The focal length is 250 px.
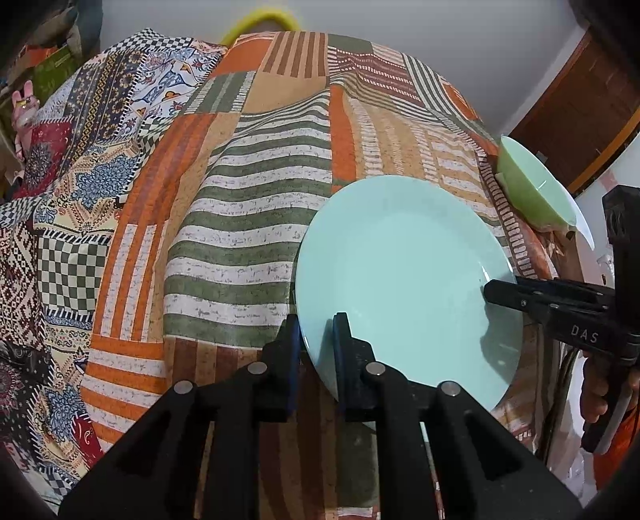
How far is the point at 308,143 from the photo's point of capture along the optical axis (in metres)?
0.178

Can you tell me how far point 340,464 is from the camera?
9.5 cm

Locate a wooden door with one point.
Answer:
(580, 100)

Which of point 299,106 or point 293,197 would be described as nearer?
point 293,197

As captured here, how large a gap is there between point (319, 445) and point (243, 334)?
0.243ft

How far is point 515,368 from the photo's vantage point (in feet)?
0.414

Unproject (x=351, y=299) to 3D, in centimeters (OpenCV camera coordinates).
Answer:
(1.6, 2.2, 13.0)

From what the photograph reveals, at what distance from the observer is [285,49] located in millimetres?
359

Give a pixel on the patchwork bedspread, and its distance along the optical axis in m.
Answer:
(248,239), 0.149 m

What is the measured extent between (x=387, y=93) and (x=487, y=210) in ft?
0.901

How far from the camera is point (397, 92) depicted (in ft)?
1.183

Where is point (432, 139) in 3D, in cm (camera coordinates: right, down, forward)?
(12.6, -13.4, 23.4)

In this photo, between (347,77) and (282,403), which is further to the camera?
(347,77)

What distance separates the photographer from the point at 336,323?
10.7 centimetres

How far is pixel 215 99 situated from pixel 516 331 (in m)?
0.438

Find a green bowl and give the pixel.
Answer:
(528, 187)

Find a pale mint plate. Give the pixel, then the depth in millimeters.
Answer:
(400, 272), 147 millimeters

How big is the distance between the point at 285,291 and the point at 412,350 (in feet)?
0.265

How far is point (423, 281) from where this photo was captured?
0.489ft

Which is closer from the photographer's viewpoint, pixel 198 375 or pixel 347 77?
pixel 198 375

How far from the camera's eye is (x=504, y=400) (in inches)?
4.86
